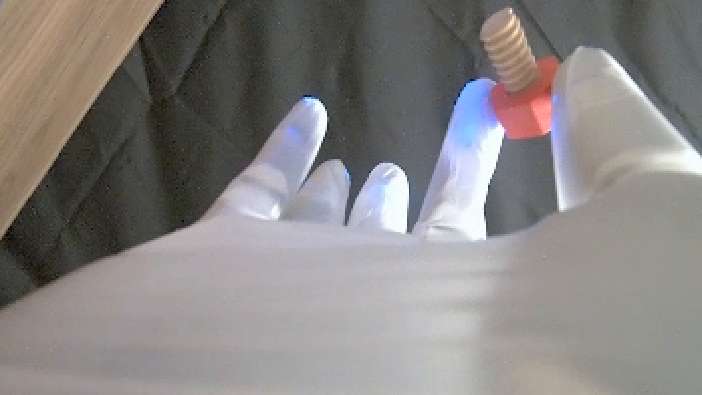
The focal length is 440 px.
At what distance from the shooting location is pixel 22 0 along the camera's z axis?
1.022ft

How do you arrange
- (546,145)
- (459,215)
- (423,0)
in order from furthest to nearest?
1. (546,145)
2. (423,0)
3. (459,215)

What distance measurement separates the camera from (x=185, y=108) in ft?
1.829

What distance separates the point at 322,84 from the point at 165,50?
7.25 inches

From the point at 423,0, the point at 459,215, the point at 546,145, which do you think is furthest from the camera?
the point at 546,145

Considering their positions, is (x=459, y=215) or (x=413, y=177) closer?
(x=459, y=215)

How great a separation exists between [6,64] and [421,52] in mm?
422

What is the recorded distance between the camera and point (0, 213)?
0.507m

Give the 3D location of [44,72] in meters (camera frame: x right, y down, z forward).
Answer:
(-0.256, -0.097, 0.396)

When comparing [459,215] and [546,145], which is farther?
[546,145]

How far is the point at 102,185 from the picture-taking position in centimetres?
56.8

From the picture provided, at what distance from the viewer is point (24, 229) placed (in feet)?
1.868

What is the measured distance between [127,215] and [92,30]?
0.232 m

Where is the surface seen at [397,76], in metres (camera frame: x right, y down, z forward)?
(0.063, -0.146, 0.578)

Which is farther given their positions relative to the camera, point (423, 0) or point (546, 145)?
point (546, 145)

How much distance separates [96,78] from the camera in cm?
49.6

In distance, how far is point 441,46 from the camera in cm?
57.6

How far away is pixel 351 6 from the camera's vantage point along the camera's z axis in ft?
1.808

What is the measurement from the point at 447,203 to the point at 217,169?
1.600 feet

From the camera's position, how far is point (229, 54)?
54.7cm

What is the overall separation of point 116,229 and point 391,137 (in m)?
0.371

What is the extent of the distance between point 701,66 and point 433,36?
1.409 ft

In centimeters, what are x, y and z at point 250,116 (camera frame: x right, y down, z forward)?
(-12.3, -9.3, 56.8)
